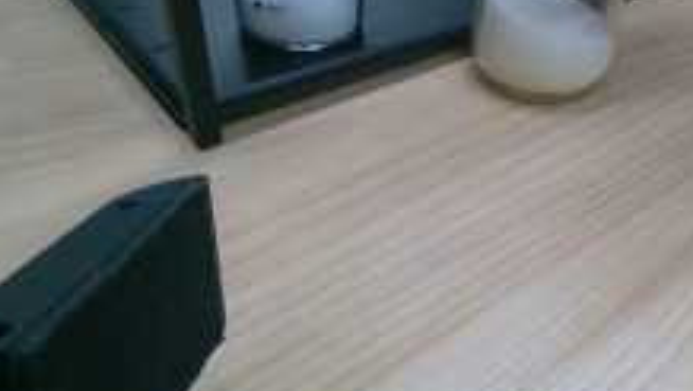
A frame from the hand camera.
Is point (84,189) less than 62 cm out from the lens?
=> Yes.
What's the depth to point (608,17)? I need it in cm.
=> It's 27.4 cm away.
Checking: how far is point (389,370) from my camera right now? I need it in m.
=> Looks like 0.192 m.
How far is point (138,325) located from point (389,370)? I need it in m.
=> About 0.123 m.
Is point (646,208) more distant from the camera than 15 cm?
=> Yes.
